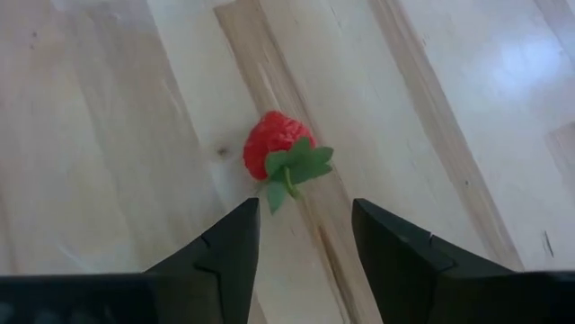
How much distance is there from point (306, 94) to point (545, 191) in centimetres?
13.7

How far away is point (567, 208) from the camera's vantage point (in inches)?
6.02

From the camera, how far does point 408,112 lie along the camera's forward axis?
6.05 inches

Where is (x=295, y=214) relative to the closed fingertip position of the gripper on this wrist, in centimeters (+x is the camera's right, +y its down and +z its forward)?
(-0.6, 0.7, 3.1)

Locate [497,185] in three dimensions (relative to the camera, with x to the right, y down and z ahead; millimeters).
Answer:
(110, 13, 152)

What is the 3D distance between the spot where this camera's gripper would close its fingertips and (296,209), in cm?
3.3

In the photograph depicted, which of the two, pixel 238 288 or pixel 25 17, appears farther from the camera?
pixel 25 17

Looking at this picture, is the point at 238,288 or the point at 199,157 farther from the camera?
the point at 199,157

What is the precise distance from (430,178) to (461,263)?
9.5 cm

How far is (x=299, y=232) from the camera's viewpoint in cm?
14.0

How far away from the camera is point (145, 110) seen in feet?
0.466

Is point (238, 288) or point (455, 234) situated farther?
point (455, 234)

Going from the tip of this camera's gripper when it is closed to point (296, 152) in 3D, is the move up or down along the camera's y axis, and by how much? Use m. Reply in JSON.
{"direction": "up", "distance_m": 0.022}

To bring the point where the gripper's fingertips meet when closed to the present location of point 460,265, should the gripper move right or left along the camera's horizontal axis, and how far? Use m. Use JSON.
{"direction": "right", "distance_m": 0.026}

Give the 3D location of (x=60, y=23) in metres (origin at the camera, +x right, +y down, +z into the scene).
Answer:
(-0.113, -0.069, 0.145)

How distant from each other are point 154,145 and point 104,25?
0.068 metres

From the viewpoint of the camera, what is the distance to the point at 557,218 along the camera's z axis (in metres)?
0.152

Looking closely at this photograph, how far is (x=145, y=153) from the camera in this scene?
139 mm

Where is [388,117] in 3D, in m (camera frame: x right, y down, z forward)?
(0.053, -0.023, 0.152)

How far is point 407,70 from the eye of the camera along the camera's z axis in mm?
157

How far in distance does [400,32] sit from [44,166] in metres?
0.192

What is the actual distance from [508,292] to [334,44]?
0.140 meters

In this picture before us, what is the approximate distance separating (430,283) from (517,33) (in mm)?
177

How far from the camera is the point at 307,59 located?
6.05 inches

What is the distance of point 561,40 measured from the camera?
6.61 inches
